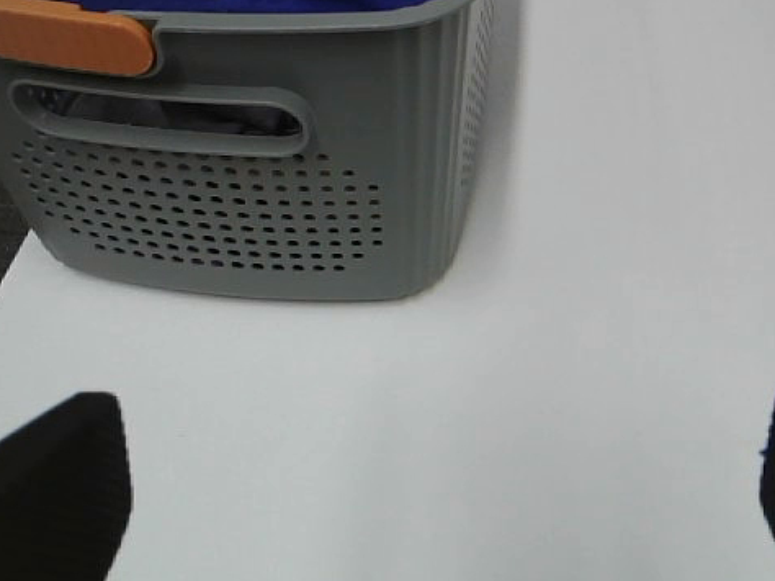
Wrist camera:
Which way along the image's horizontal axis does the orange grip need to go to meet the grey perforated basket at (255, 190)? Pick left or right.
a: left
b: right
b
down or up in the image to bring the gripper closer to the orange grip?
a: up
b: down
a
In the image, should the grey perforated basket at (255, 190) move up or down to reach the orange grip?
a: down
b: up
b
